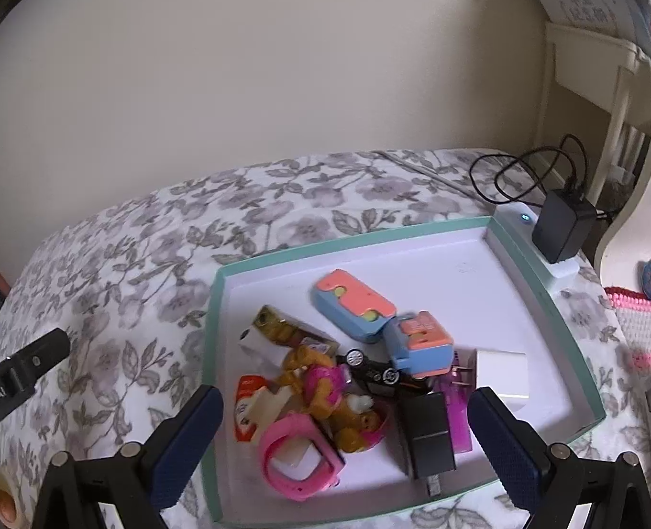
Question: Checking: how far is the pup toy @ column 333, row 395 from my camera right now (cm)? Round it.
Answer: 16 centimetres.

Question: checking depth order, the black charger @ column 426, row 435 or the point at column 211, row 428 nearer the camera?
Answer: The point at column 211, row 428.

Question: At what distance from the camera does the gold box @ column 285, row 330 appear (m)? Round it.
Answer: 0.17 metres.

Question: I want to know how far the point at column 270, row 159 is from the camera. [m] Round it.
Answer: 0.50 metres.

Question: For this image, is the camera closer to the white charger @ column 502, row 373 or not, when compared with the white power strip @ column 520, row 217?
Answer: Yes.

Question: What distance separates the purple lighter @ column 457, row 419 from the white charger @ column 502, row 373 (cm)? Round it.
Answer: 4 centimetres.

